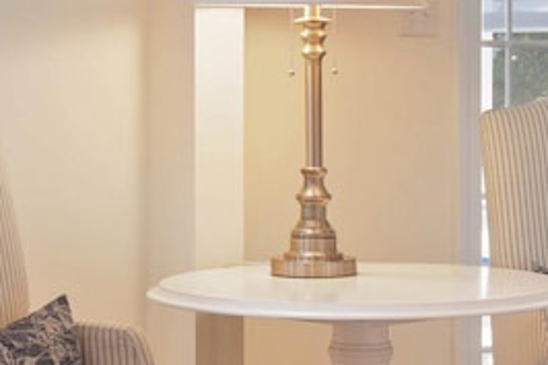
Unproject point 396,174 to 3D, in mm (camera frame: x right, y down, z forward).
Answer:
(264, -18, 3732)

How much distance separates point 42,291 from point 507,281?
858mm

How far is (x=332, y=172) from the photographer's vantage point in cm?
362

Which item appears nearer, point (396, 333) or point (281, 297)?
point (281, 297)

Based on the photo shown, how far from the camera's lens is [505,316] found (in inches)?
131

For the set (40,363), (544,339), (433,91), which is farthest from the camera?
(433,91)

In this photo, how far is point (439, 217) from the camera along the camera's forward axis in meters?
3.81

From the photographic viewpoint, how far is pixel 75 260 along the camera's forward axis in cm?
325

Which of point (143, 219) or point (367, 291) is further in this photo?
point (143, 219)

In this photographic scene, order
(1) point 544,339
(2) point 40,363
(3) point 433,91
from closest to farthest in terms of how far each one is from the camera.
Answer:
1. (2) point 40,363
2. (1) point 544,339
3. (3) point 433,91

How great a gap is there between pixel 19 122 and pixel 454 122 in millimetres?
1093

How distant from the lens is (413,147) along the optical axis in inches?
148

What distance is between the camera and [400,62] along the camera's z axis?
3723mm

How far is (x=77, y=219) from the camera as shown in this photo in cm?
325

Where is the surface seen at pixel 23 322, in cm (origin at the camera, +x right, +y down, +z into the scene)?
(-40, 22, 276)

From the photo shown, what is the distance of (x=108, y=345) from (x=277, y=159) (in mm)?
802

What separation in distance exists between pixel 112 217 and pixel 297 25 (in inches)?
21.1

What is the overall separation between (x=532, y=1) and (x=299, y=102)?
34.1 inches

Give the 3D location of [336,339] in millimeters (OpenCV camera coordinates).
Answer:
(109, 272, 2998)

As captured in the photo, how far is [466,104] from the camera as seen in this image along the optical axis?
385 cm

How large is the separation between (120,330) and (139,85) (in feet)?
2.21

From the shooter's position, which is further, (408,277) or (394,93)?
(394,93)

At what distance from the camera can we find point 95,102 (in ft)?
10.8
